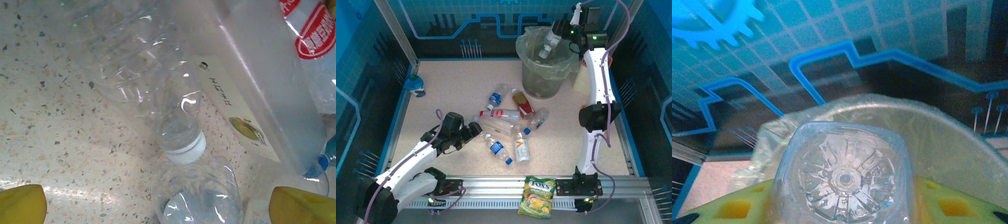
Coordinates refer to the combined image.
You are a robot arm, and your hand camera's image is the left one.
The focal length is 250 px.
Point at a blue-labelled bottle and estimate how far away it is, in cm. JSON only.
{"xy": [204, 210], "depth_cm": 16.0}
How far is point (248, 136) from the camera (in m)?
0.206
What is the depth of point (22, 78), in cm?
12.9
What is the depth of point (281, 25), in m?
0.150
